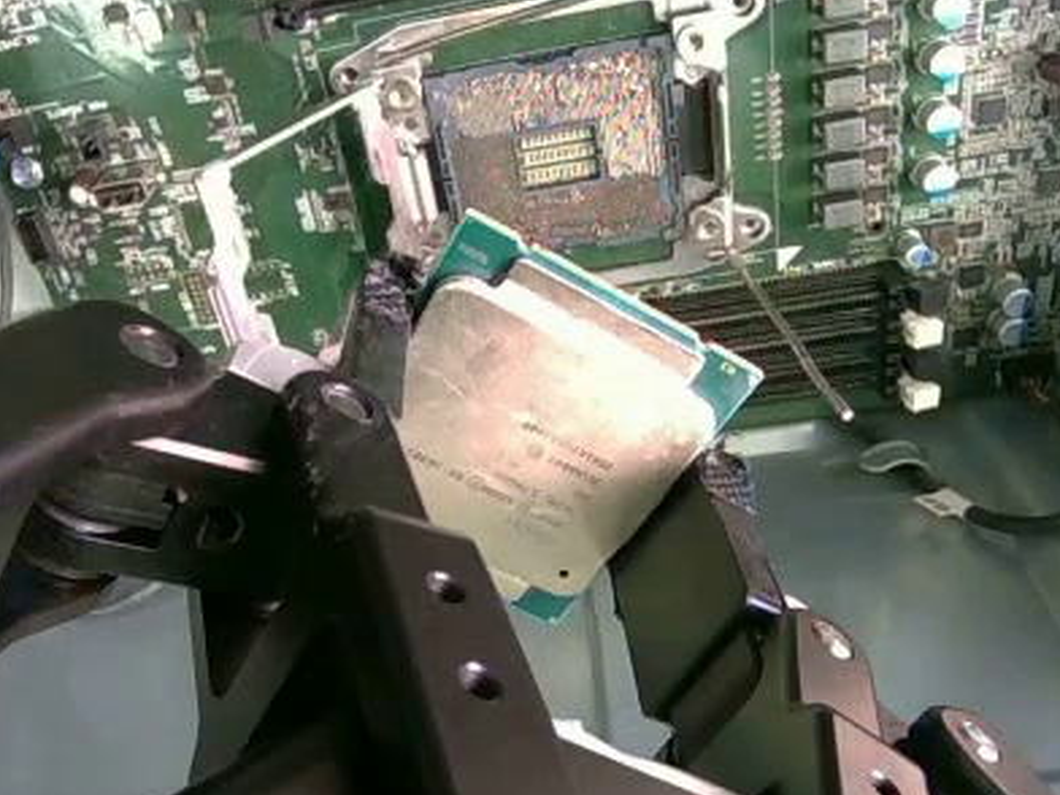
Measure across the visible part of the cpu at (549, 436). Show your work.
True size ≈ 4.0 cm
Endpoints: (406, 355), (657, 497)
Apparent size = sqrt((657 - 406)^2 + (497 - 355)^2) = 288 px
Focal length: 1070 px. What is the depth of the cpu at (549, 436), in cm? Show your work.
Depth = focal length * true size / apparent size = 1070 * 4.0 / 288 = 14.9 cm
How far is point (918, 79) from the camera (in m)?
0.255
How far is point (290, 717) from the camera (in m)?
0.097
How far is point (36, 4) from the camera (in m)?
0.251
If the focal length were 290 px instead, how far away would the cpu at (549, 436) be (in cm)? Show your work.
Depth = focal length * true size / apparent size = 290 * 4.0 / 288 = 4.0 cm
